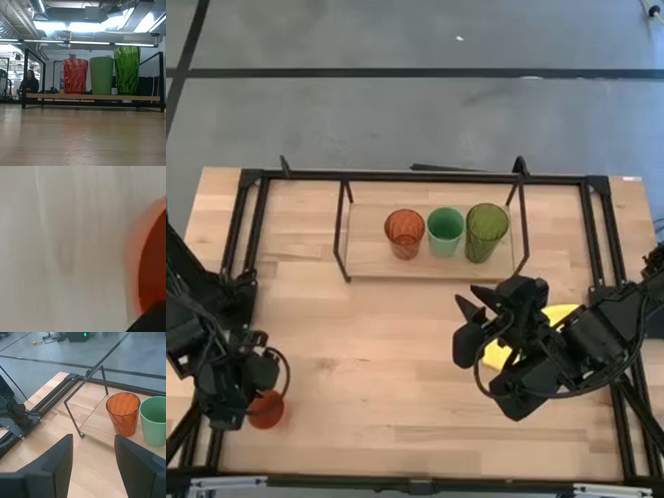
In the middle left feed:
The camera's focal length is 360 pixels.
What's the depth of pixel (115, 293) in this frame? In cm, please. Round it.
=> 23
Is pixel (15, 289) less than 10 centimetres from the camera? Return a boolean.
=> false
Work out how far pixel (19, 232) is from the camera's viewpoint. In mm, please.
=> 221
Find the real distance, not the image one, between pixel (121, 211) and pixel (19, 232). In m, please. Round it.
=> 0.06
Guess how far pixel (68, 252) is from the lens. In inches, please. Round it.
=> 9
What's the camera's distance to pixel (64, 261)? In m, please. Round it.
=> 0.22
